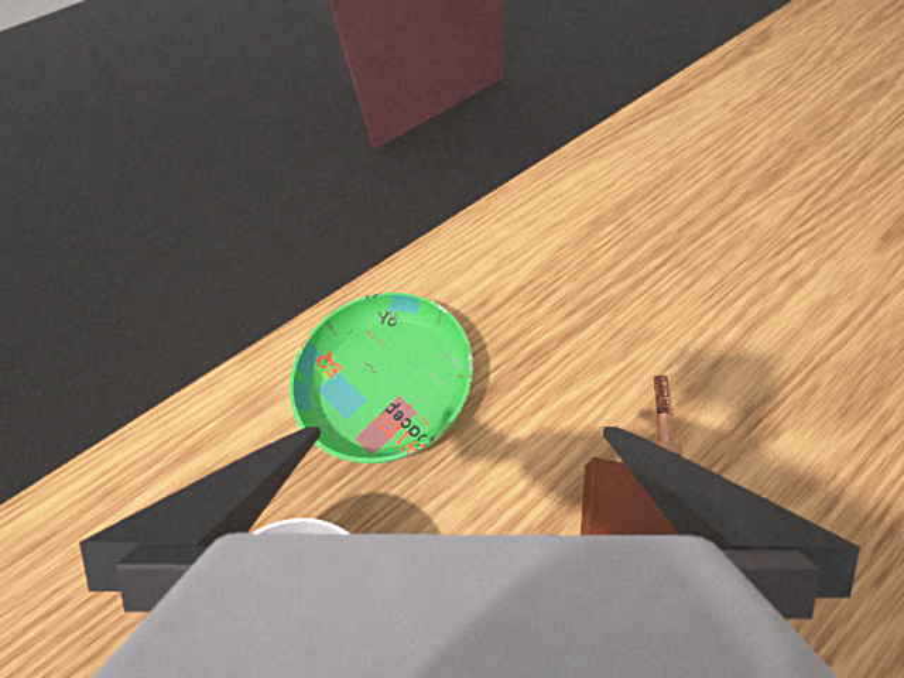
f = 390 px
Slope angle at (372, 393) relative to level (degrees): 0 degrees
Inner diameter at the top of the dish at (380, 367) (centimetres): 11.2 cm
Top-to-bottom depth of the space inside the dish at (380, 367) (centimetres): 1.9 cm
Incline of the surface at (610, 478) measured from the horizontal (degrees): 0 degrees
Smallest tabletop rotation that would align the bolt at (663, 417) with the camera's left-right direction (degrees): 81 degrees
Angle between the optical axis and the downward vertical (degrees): 30 degrees
